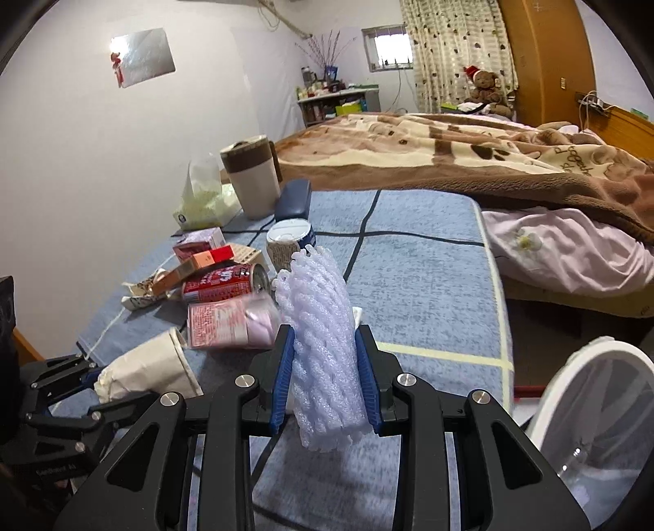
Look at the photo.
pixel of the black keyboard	Not found.
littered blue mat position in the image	x=429, y=286
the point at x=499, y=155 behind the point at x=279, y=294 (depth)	445 mm.
